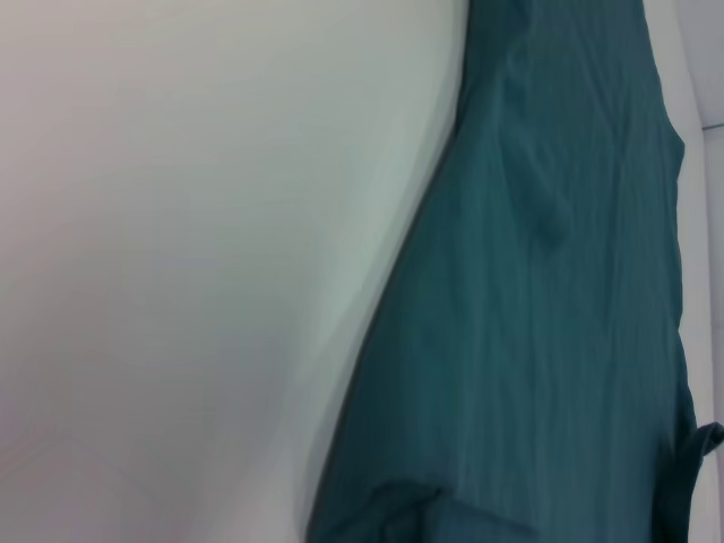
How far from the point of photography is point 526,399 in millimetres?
295

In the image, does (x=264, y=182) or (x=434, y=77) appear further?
(x=434, y=77)

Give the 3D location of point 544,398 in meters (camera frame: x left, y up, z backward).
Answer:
(-0.086, -0.056, -0.315)

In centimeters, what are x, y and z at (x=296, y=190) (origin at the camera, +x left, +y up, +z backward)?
(1.4, 2.1, -17.2)

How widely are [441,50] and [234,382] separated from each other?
0.558 feet

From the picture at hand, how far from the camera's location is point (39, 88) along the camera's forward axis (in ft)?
0.37

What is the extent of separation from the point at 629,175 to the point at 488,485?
1.287 ft

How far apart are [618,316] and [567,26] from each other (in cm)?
19.1

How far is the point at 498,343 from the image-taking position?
273 mm

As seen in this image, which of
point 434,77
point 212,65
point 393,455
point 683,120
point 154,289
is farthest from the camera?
point 683,120

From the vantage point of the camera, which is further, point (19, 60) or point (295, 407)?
point (295, 407)

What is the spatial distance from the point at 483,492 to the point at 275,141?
14.8 centimetres

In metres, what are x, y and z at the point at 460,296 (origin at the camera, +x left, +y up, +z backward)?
(-0.035, -0.007, -0.229)

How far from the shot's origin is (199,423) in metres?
0.14

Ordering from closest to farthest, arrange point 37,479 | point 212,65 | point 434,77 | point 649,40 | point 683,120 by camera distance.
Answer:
point 37,479 → point 212,65 → point 434,77 → point 649,40 → point 683,120

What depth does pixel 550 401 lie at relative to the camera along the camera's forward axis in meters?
0.32

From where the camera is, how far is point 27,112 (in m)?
0.11

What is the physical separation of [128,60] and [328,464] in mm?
103

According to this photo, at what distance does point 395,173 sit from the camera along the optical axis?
0.718 ft

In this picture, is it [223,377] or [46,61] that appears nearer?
[46,61]

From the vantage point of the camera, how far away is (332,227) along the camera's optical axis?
0.18 meters

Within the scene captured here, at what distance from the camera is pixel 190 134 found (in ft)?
0.47

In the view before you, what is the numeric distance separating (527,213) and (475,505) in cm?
13.6
